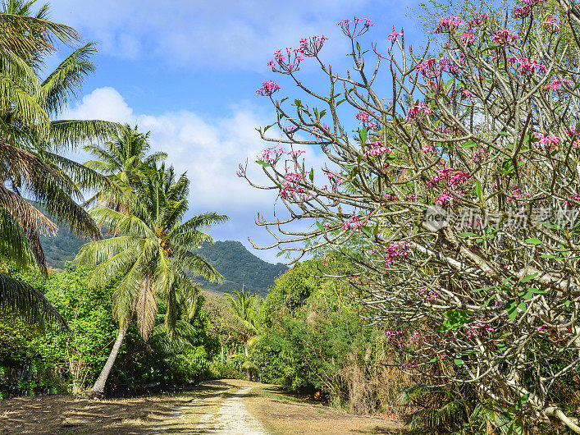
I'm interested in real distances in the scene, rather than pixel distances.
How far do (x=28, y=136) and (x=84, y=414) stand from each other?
327 inches

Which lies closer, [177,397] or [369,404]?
[369,404]

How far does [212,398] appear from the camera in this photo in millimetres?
22105

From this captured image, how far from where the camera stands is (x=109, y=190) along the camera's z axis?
14.6 meters

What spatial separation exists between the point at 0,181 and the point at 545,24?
1062 cm

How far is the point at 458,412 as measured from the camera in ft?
29.5

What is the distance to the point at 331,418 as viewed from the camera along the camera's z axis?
13.8 metres

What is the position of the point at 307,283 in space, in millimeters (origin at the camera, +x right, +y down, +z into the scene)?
(1057, 4074, 27735)

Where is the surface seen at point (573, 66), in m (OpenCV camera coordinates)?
(3.43, -1.82, 5.52)

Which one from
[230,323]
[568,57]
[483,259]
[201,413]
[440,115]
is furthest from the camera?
[230,323]

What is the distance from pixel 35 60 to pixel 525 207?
15.8 metres

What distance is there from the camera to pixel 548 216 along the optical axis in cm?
382

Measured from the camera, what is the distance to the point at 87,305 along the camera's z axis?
60.7ft

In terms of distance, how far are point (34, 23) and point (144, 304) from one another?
40.4ft

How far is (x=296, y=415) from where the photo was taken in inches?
588

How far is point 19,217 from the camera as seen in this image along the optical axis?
8569mm

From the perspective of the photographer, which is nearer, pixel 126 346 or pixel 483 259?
pixel 483 259

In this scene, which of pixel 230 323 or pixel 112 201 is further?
pixel 230 323

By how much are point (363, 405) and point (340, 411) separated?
4.92 ft

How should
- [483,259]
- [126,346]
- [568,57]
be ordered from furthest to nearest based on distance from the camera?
1. [126,346]
2. [568,57]
3. [483,259]

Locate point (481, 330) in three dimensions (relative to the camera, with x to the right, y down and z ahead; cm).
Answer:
(245, 144, 580)

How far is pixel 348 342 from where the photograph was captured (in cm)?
1595

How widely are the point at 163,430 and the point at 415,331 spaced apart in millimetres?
6062
